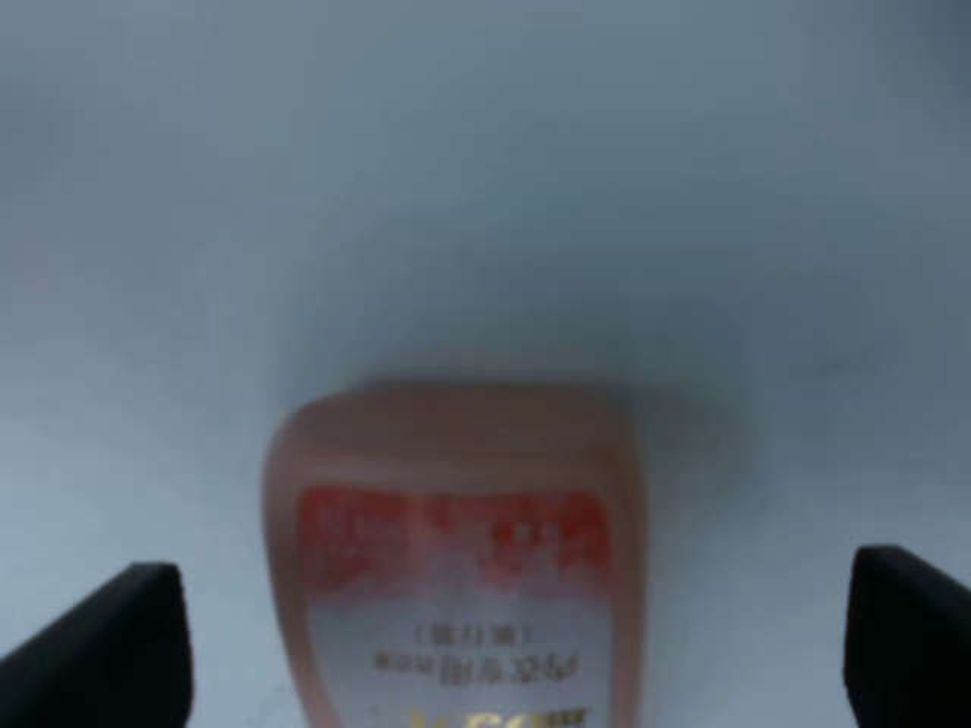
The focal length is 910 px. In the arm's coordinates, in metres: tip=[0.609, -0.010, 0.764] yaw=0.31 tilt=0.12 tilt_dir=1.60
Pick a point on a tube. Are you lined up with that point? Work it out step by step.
Tube: at (457, 548)
Going straight down, the gripper lands at: (519, 605)
Gap right in the image ≈ -0.009 m
Gap up in the image ≈ 0.008 m
Image right, in the arm's axes = (cos(yaw), sin(yaw)) = (cos(0.31), sin(0.31)) = (0.952, 0.305)
Image up, in the arm's axes = (-sin(yaw), cos(yaw)) = (-0.305, 0.952)
Move = gap right × image right + gap up × image up = -0.009 × (0.952, 0.305) + 0.008 × (-0.305, 0.952) = (-0.011, 0.005) m
Goal = tip + move = (0.609, -0.010) + (-0.011, 0.005) = (0.598, -0.005) m
Length of the move = √((-0.011)² + 0.005²) = 0.012 m
Lined up (within 0.02 m)? 0.012 < 0.02, so yes
